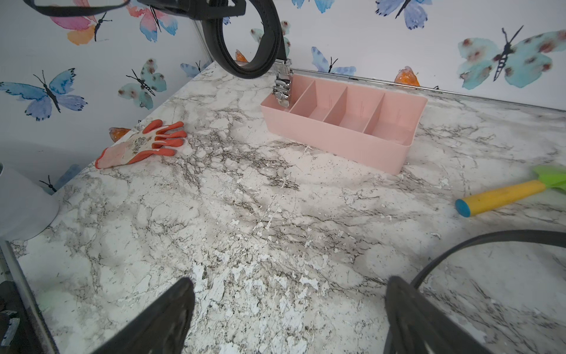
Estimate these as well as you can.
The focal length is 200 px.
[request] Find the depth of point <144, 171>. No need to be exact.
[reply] About 0.47 meters
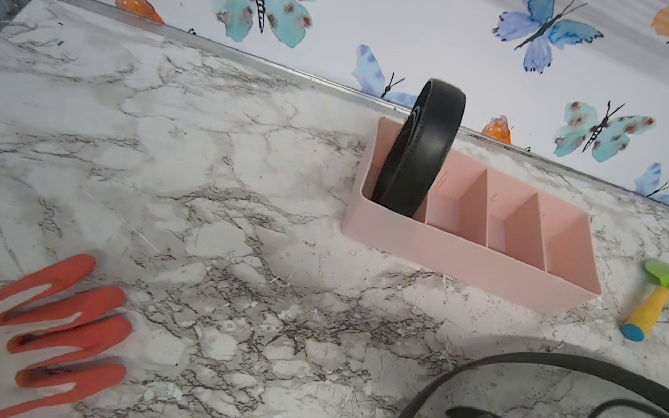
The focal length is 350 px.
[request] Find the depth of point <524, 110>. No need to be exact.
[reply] About 0.56 meters
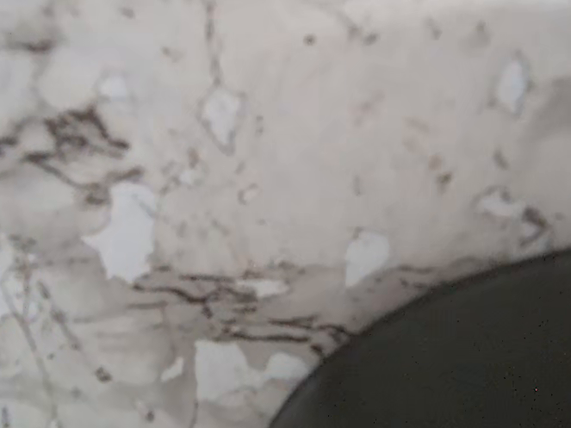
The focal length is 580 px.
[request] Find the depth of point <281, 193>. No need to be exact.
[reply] About 0.07 meters
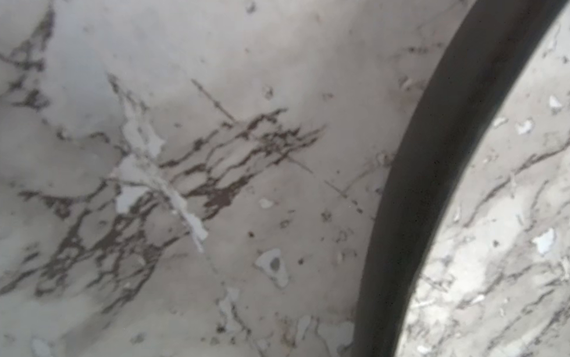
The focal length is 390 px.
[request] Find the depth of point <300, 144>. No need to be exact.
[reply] About 0.09 meters
